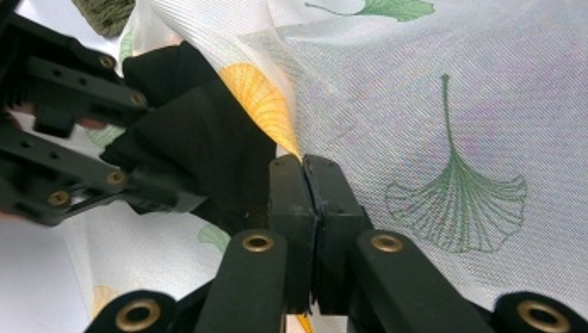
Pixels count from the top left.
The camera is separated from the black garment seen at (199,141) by 15.8 centimeters.
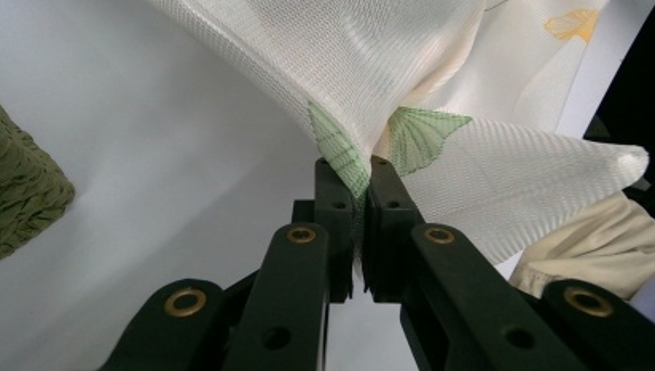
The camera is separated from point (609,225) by 28.8 centimeters.
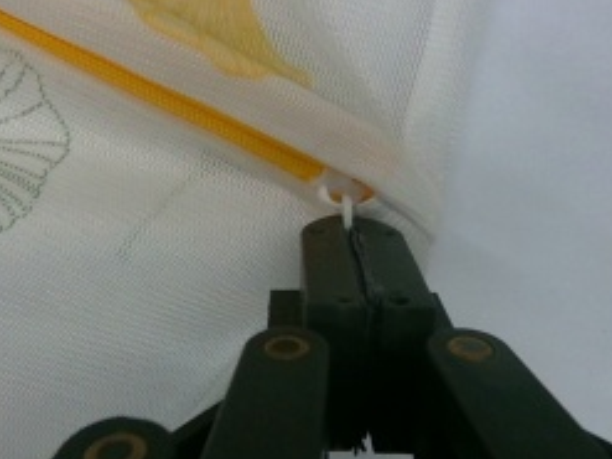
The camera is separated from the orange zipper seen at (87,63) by 10.7 centimeters.
